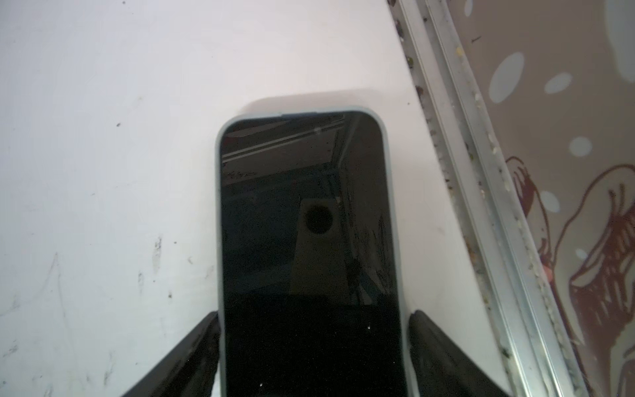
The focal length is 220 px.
Question: What distance separates pixel (70, 89) from the camera, in cm?
Answer: 10.9

Question: Camera distance of pixel (242, 147), in cm?
Answer: 9.5

Question: Say the depth of pixel (292, 76). Give it in cm.
Answer: 10.9

Question: What's the distance from my viewpoint to pixel (235, 360), in cm?
Answer: 8.5

